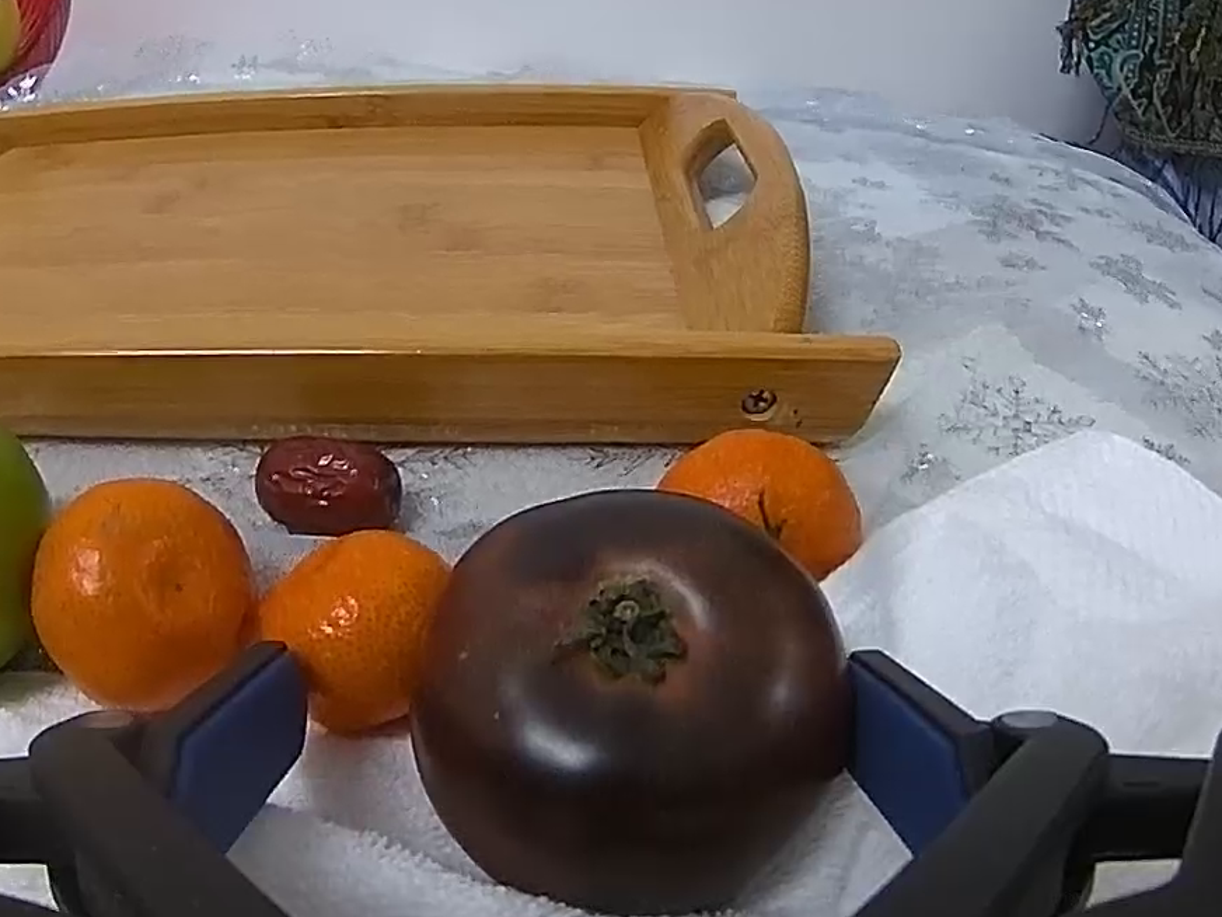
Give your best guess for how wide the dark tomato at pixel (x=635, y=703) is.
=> roughly 0.060 meters
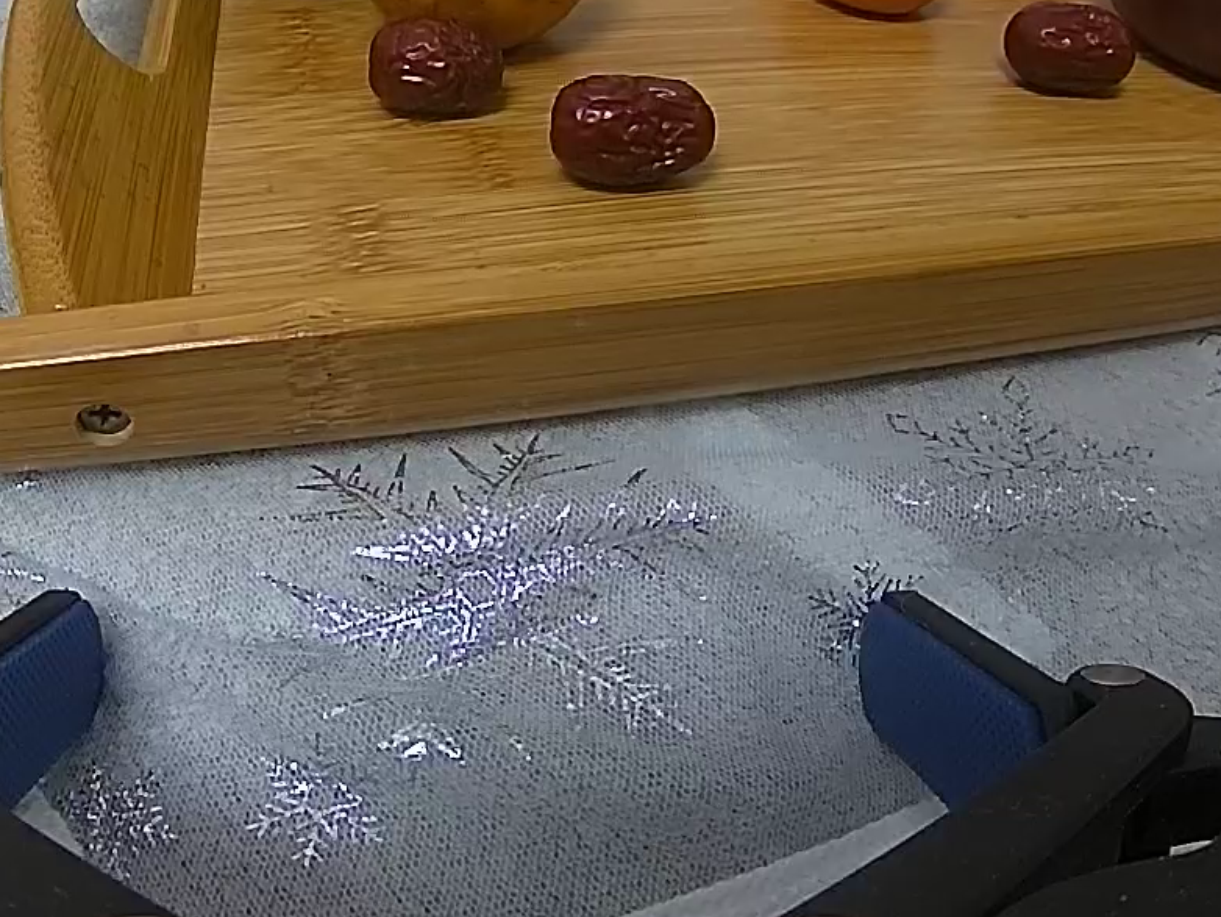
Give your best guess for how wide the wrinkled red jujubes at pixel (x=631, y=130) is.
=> roughly 0.020 meters
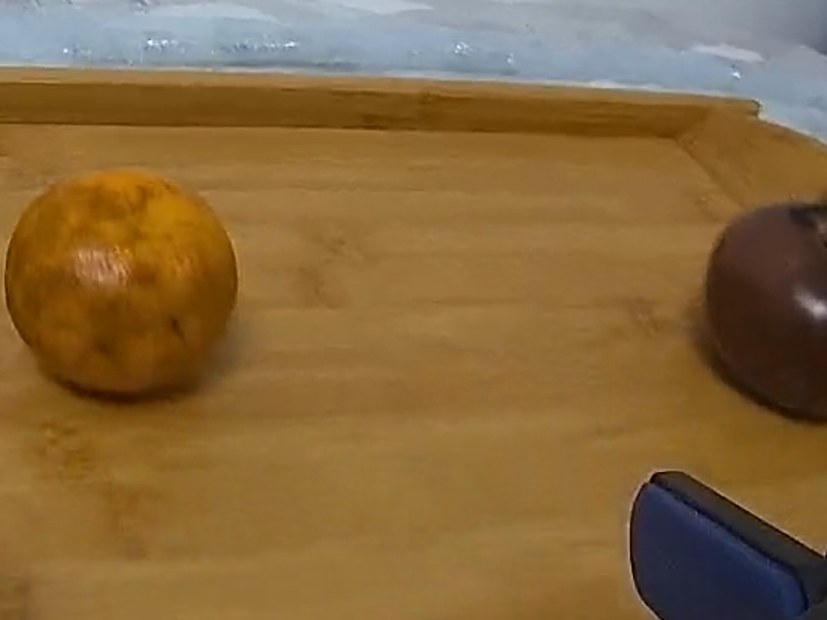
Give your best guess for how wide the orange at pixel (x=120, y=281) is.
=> roughly 0.052 meters
